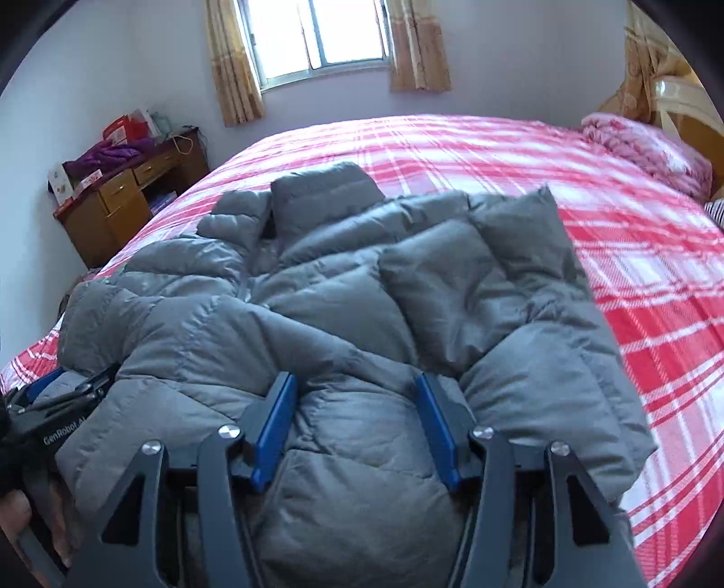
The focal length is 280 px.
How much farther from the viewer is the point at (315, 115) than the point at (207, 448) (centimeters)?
158.1 cm

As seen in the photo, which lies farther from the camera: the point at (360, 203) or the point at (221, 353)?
the point at (360, 203)

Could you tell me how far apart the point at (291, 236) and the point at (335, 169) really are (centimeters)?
8.9 cm

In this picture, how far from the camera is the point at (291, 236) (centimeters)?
22.7 cm

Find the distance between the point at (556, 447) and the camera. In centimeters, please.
5.8 cm

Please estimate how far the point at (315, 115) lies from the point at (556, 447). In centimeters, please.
216.9 cm

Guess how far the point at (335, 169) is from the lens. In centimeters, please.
25.3 cm

